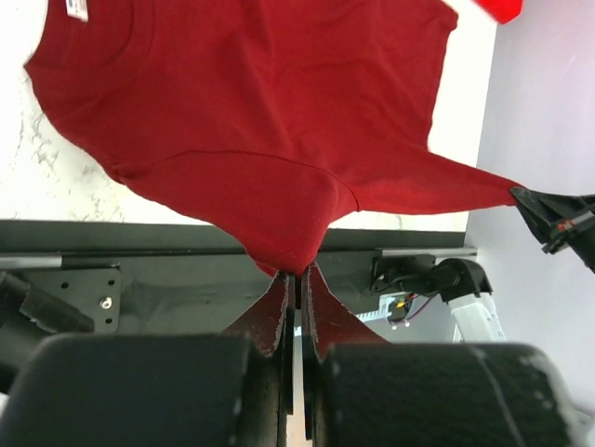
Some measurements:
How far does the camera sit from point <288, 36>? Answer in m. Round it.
0.46 meters
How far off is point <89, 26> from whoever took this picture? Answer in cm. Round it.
32 centimeters
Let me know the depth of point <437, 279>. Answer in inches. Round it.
24 inches
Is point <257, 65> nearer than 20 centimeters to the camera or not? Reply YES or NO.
NO
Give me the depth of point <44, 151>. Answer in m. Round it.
0.32 meters
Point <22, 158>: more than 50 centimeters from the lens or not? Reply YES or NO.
NO
